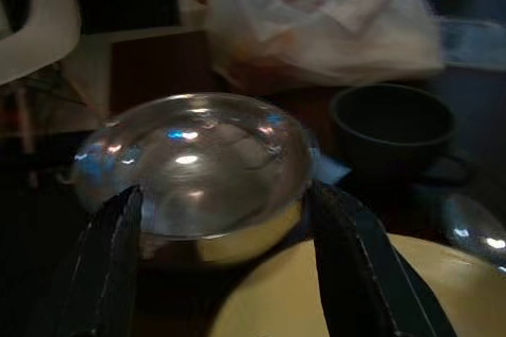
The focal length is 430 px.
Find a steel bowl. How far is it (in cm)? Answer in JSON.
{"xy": [219, 163], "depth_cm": 33.3}
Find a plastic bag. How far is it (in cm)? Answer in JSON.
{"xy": [307, 10], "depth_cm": 49.1}
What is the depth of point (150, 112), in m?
0.361
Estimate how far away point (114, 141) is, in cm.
33.6
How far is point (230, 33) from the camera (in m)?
0.482
